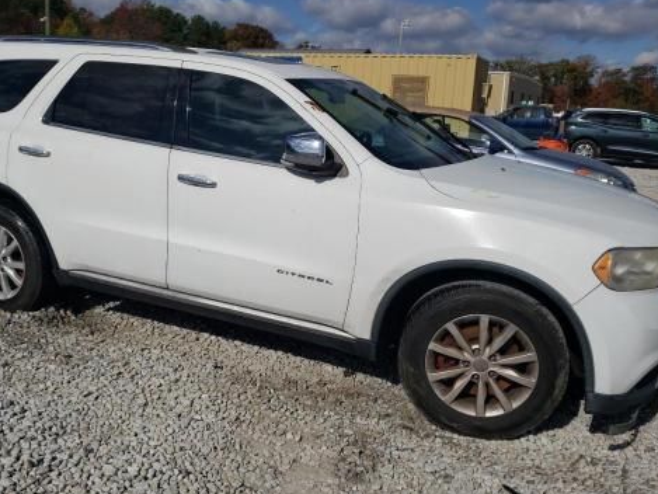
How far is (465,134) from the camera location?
9061 mm

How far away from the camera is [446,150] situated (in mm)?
4176

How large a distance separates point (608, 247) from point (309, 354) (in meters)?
1.99

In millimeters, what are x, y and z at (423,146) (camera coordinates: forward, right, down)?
(4003, 566, -608)

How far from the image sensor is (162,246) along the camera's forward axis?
3789mm

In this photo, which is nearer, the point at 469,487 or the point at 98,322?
the point at 469,487

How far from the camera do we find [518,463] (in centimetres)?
323

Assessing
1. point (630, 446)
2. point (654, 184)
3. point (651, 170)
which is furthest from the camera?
point (651, 170)

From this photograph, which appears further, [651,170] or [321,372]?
[651,170]

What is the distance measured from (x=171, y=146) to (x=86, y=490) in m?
1.91

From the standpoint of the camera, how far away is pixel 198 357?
4092 mm

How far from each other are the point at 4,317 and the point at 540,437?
3489 millimetres

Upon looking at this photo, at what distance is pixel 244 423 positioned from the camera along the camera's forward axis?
11.1 ft

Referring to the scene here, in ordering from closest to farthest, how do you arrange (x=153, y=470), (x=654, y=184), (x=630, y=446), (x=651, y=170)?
(x=153, y=470), (x=630, y=446), (x=654, y=184), (x=651, y=170)

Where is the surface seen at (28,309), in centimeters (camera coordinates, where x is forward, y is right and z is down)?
(443, -208, 43)

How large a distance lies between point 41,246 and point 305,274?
75.5 inches

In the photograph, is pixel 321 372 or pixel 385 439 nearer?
pixel 385 439

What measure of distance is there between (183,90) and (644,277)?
264cm

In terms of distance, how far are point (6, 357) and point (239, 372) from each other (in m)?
1.42

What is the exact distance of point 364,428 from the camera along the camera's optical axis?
136 inches

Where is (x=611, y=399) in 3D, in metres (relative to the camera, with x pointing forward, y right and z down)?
(3.13, 1.30, 0.71)

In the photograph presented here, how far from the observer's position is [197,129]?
147 inches

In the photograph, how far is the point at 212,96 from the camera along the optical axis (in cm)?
376
